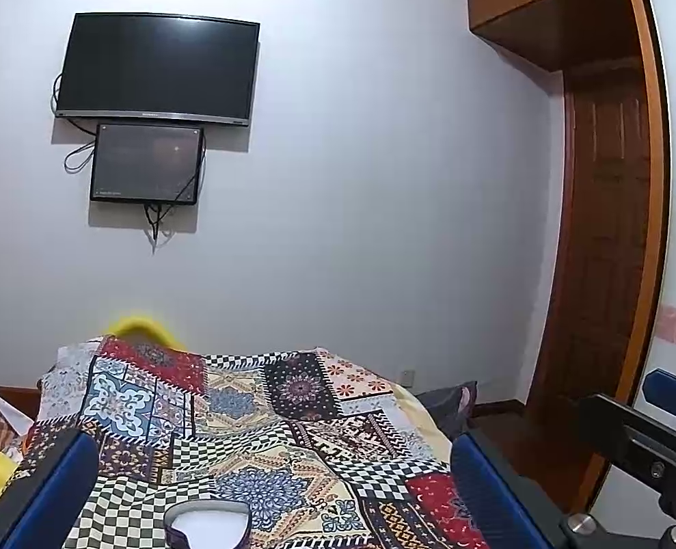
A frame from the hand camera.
### Find the real distance, not the image one, between the spot at pixel (182,448) and the wooden wardrobe at (607,256). Use feet.
6.8 ft

### Is the TV at (156,68) or is the purple heart-shaped box at (208,534) the farther one from the camera?
the TV

### distance from camera to the spot at pixel (515,402)? Use feet.
7.5 ft

### What's the 3D distance the TV at (156,68) to the spot at pixel (238,65)? Use feet.
1.0 ft

### Find the depth of the wooden wardrobe at (607,256). Use feet.
6.0 ft

### how much deeper in the frame is the spot at pixel (238,65) than the spot at pixel (182,448)
Use feet.
2.6 ft

